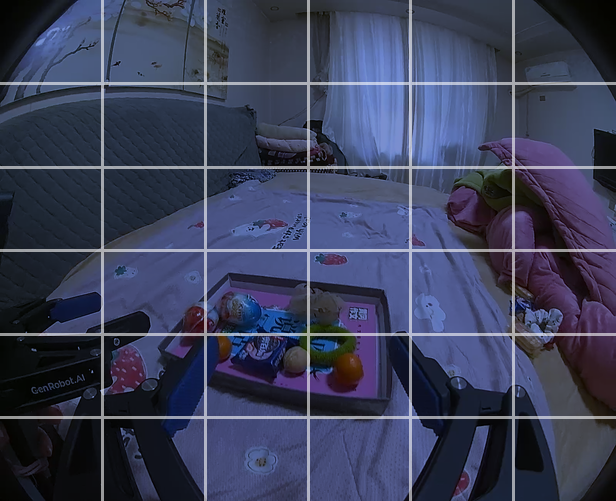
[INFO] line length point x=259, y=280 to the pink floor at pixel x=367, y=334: 23 centimetres
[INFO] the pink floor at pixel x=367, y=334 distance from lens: 34 centimetres
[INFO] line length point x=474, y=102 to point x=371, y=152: 160 centimetres
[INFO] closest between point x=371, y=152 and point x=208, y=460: point x=208, y=460
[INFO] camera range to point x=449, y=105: 189 centimetres
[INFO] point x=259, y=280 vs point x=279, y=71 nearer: point x=259, y=280
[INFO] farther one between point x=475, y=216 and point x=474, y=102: point x=474, y=102
